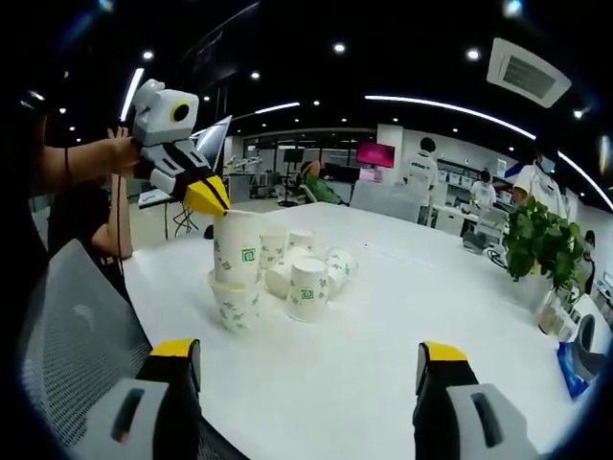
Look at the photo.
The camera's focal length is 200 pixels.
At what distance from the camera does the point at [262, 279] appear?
402 mm
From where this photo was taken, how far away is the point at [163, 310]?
266 mm
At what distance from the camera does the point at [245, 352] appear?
230 mm
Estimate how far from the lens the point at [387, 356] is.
236 mm
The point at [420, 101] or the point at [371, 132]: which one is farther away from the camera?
The point at [371, 132]
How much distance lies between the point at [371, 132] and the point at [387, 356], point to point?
5395 mm
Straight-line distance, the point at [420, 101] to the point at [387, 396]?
3875 mm
